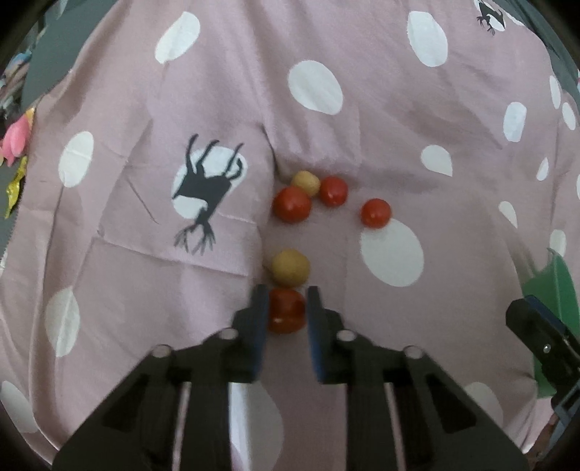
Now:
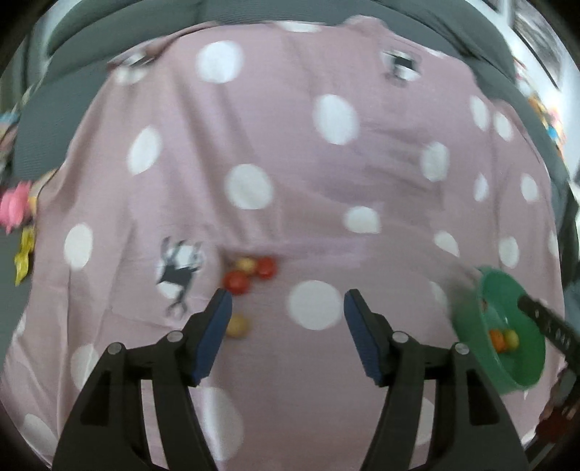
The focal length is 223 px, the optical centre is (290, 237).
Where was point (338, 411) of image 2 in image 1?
hidden
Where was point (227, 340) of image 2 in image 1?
[272, 289]
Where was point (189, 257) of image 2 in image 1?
[223, 162]
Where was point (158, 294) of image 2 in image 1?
[170, 214]
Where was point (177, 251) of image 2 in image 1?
[206, 154]
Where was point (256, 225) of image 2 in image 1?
[324, 132]
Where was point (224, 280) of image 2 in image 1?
[274, 198]
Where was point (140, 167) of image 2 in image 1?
[169, 55]
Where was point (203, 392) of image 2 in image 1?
hidden
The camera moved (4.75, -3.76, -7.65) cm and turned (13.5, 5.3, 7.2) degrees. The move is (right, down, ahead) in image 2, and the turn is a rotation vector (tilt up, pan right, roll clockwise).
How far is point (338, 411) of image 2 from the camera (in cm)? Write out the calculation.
In image 1: hidden, so can't triangulate
Depth: about 16.6 cm
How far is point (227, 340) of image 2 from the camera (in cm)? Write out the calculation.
In image 1: (272, 289)
Lens distortion: too large to triangulate
Depth: about 21.1 cm
